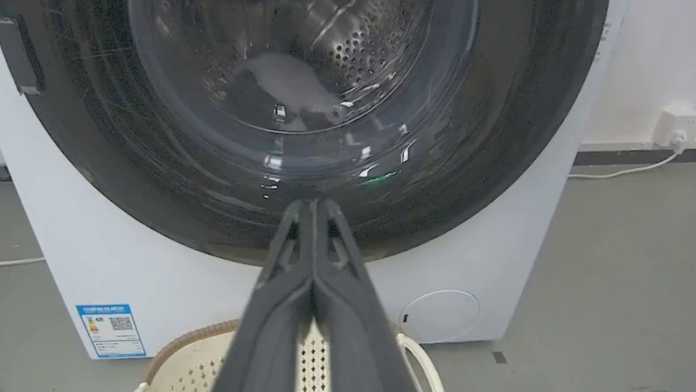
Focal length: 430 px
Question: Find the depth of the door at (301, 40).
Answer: 16.5 in

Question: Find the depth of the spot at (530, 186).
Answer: 19.8 in

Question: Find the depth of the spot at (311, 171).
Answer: 18.3 in

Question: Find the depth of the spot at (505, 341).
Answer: 27.6 in

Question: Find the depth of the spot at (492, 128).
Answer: 15.9 in

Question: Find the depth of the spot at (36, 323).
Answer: 26.2 in

